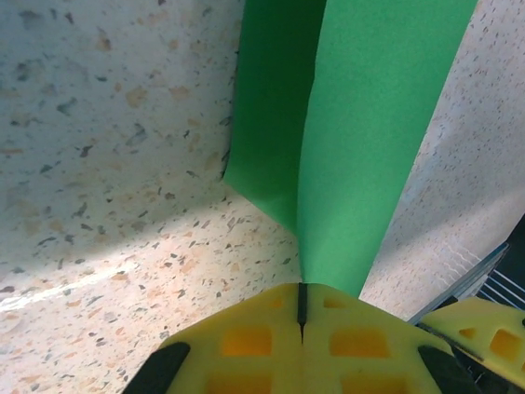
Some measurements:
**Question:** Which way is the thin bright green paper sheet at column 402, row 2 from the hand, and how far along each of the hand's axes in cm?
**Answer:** 2.7 cm to the right / 6.9 cm up / 4.5 cm forward.

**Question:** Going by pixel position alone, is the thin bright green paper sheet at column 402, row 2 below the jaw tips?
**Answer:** No.

